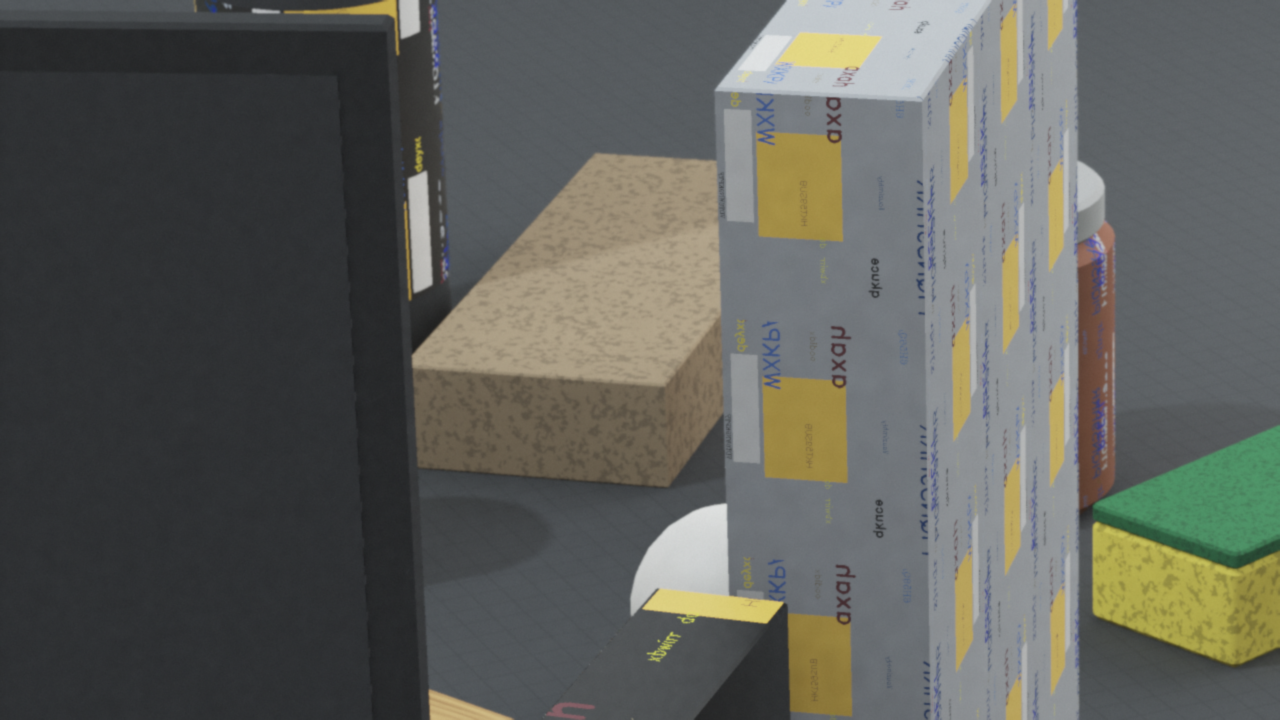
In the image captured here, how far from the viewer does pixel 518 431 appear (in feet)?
6.148

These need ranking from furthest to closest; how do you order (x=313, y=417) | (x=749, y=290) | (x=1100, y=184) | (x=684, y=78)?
(x=684, y=78) > (x=1100, y=184) > (x=749, y=290) > (x=313, y=417)

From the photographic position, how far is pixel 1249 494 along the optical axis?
1737 mm

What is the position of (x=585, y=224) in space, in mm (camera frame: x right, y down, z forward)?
(-21, -51, 2012)

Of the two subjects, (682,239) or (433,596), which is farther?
(682,239)

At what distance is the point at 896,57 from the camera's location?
135.9 centimetres

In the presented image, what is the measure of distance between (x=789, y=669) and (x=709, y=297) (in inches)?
21.66

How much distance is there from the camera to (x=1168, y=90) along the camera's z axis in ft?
7.444

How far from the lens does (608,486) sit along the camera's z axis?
1870mm

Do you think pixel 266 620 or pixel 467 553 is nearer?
pixel 266 620

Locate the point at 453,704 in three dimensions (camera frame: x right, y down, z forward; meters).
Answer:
(-0.056, 0.103, 1.586)

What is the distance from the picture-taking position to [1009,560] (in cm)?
148.1

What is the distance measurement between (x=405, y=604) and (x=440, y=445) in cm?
93.0

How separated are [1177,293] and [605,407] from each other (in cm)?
28.2

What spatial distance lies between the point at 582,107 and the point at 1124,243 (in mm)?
290

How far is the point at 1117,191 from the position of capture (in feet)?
7.047

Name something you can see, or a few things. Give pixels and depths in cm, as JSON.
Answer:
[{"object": "box", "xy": [586, 336], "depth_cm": 189.9}]

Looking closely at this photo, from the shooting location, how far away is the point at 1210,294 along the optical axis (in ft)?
6.668
